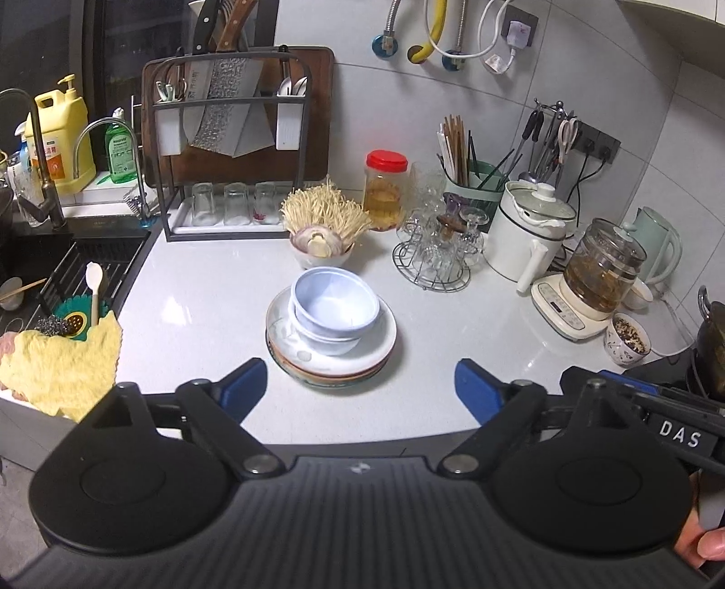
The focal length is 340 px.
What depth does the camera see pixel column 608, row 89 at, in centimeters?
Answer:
Estimated at 66.8 centimeters.
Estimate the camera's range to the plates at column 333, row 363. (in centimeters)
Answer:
I'd say 45.7 centimeters.
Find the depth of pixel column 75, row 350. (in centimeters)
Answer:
That's 39.2 centimeters.
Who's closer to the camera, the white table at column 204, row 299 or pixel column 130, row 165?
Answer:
The white table at column 204, row 299 is closer to the camera.
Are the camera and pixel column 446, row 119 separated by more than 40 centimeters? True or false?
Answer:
true
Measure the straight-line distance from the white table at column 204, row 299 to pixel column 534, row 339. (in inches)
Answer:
It comes to 24.0 inches.
